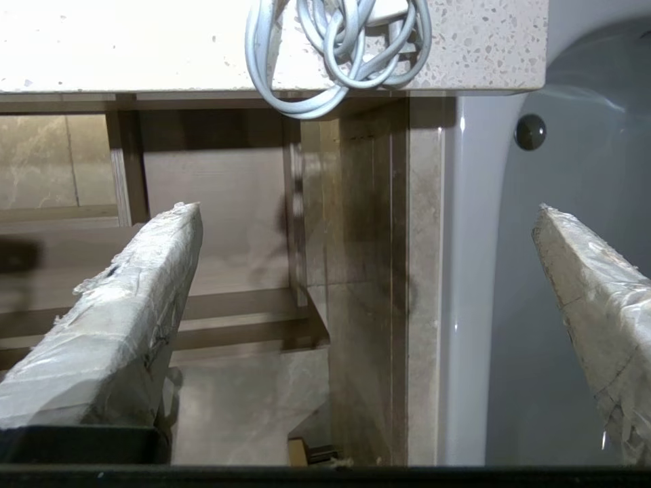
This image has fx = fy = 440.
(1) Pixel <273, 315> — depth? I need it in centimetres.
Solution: 77.9 cm
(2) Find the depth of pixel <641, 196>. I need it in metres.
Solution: 0.894 m
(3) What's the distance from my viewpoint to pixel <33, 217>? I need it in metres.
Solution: 0.678 m
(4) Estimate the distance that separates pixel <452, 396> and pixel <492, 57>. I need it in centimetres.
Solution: 46.5 cm
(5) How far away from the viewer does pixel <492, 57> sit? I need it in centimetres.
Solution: 25.8 cm
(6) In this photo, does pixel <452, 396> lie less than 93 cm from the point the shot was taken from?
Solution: Yes
